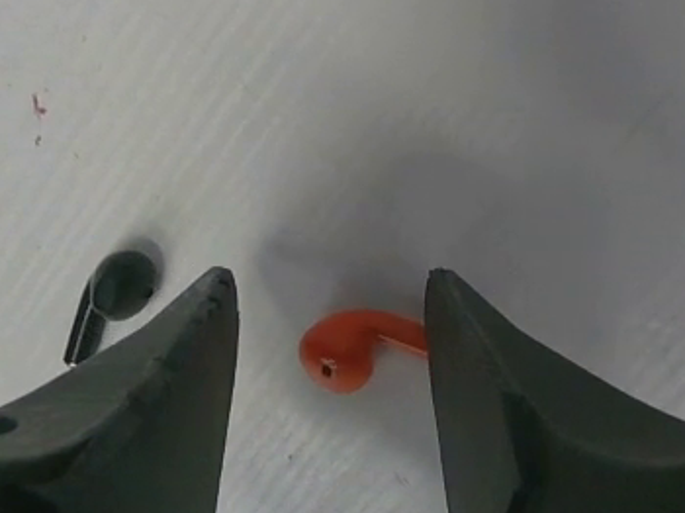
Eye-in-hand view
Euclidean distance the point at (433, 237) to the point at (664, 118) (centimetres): 4.9
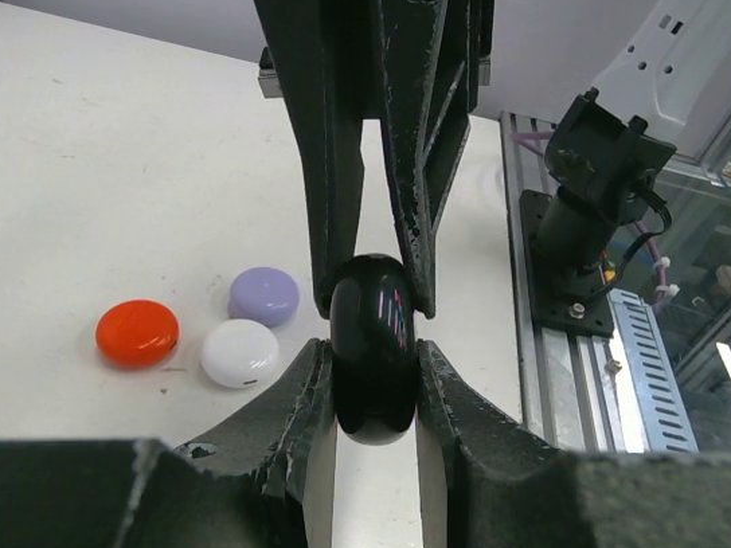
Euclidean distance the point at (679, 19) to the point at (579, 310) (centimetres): 22.3
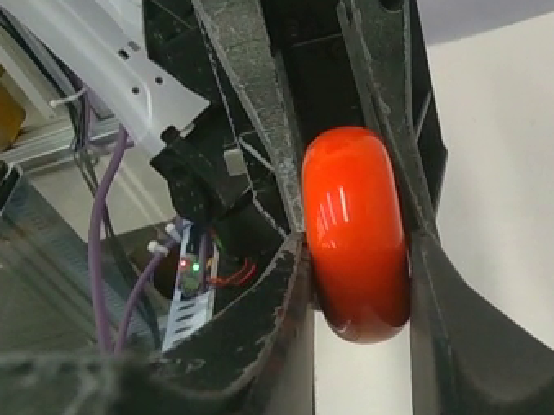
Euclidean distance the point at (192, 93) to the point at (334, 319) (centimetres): 36.0
